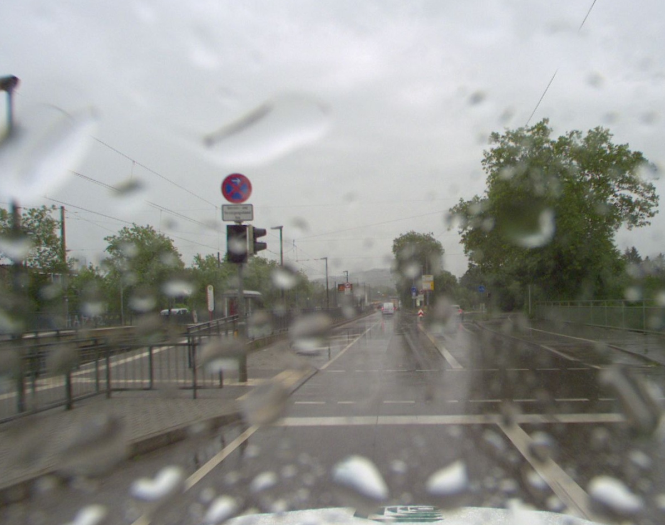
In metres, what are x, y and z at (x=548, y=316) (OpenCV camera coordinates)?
(14.67, 3.60, 34.77)

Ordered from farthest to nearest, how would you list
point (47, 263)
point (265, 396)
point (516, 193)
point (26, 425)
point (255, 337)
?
point (47, 263)
point (516, 193)
point (255, 337)
point (265, 396)
point (26, 425)

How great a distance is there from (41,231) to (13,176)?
1792 inches

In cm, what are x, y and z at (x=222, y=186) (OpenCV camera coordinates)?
(-202, -140, 1069)

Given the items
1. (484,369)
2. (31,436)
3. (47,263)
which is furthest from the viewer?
(47,263)

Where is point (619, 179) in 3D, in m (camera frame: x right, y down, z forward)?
(19.44, -5.52, 35.02)

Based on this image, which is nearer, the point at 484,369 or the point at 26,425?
the point at 26,425

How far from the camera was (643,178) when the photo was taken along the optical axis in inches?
1330

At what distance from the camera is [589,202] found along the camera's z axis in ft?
107

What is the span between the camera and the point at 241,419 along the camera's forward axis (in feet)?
24.5

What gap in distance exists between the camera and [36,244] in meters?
49.3

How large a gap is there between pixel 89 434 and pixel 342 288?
5010cm

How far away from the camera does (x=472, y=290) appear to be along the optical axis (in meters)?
46.3

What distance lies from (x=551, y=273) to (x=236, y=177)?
31.3 meters

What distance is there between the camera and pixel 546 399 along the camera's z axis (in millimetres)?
8014

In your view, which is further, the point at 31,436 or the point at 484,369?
the point at 484,369

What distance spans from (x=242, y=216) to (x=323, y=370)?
4.04m

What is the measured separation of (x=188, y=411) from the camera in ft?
24.2

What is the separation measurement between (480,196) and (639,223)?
11.2 m

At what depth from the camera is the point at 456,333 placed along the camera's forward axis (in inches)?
2025

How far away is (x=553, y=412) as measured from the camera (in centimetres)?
702

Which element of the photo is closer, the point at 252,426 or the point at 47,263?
the point at 252,426

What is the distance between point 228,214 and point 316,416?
4.91 meters
